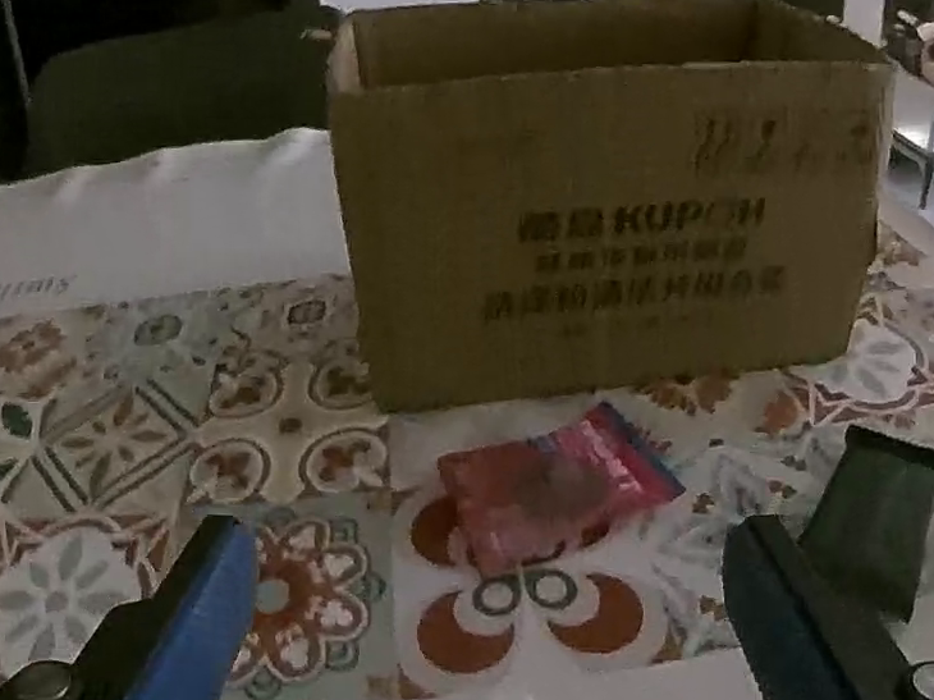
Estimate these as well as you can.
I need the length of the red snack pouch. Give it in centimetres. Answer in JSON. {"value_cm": 7.7}
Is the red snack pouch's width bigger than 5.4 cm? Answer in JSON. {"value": false}
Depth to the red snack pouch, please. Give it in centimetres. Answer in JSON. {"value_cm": 27.9}
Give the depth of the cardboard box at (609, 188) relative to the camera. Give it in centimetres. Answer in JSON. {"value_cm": 29.4}
